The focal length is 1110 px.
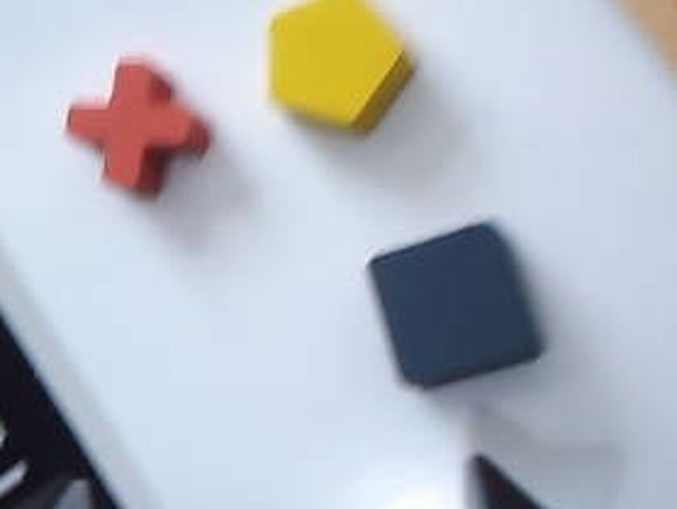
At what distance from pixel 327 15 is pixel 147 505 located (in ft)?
0.450

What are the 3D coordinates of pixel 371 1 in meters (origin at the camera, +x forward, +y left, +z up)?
(0.280, -0.008, 0.063)

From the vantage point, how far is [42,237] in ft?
1.045

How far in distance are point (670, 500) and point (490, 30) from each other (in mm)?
116

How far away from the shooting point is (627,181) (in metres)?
0.248

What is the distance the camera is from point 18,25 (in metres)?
0.330

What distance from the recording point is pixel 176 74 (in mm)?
304

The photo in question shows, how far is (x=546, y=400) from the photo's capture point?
0.821 ft

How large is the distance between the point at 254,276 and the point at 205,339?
0.022m

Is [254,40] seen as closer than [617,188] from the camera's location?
No

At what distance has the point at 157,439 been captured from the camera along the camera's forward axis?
0.982ft

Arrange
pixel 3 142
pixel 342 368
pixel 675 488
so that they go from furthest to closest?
pixel 3 142
pixel 342 368
pixel 675 488

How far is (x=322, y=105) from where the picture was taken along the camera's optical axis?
268 mm

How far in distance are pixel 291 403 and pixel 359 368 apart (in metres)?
0.021

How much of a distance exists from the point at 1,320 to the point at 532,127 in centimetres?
16.2

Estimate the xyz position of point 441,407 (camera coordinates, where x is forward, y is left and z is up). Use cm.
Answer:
(26.2, -2.5, -3.7)

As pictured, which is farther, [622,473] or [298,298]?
[298,298]

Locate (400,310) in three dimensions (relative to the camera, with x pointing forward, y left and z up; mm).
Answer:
(252, -14, -13)

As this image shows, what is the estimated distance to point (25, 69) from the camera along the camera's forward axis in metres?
0.327

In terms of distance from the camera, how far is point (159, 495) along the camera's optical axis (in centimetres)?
29.7

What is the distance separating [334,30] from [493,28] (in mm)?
38

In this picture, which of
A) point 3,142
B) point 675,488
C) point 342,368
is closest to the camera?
point 675,488
